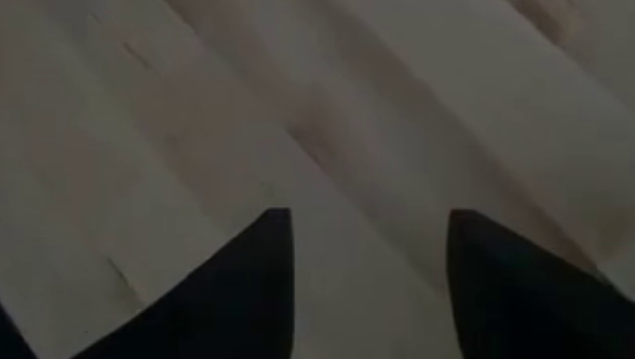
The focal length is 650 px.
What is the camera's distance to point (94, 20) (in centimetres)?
28.5

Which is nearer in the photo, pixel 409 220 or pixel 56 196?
pixel 409 220

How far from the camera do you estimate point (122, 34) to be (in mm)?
280

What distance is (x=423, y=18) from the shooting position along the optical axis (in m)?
0.240

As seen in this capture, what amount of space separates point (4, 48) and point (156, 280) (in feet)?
0.438

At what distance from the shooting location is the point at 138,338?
6.5cm

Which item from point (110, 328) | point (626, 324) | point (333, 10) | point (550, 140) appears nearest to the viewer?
point (626, 324)

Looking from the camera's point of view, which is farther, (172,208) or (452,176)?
(172,208)

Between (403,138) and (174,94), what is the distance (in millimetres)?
99

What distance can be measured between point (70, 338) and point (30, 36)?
0.449ft

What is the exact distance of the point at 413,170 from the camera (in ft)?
0.787

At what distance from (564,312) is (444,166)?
0.168 m

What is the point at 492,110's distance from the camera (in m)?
0.232

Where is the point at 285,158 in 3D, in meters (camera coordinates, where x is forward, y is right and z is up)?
(0.255, -0.013, 0.008)

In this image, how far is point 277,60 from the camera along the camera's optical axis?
10.14 inches

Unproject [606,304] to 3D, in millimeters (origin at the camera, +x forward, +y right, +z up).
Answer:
(73, 32, -14)

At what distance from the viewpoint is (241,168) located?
261mm

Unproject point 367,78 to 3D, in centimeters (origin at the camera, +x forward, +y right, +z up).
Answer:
(24.6, 1.9, 3.9)

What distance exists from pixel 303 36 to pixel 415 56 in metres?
0.046

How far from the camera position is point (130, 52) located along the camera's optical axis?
0.279m

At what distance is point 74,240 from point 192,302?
23.2cm

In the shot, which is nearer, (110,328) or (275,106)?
(275,106)

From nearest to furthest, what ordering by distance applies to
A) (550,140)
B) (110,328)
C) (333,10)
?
1. (550,140)
2. (333,10)
3. (110,328)
